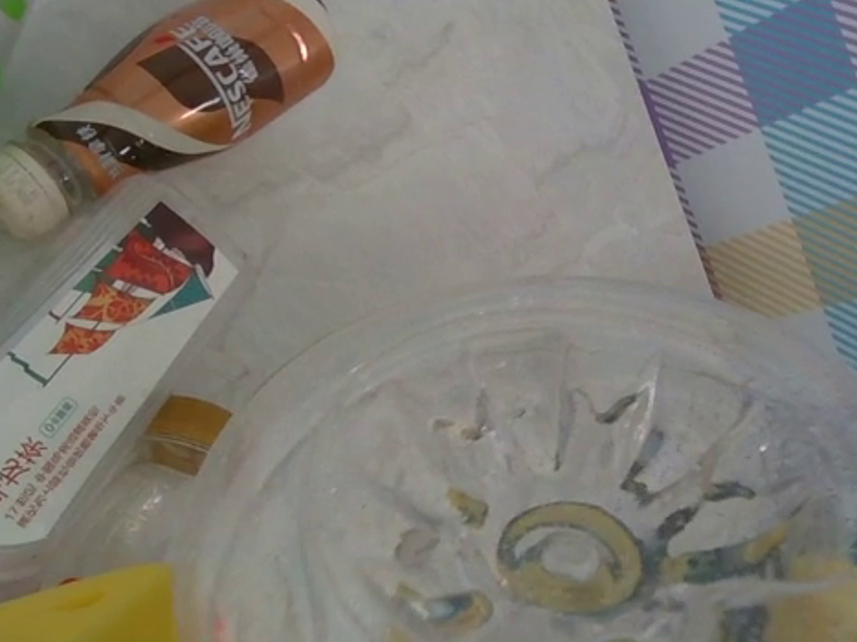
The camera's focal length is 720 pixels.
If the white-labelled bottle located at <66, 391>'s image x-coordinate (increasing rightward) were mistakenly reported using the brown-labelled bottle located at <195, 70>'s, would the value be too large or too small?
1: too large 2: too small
1
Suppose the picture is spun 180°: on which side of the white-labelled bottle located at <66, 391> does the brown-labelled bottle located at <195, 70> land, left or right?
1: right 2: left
2
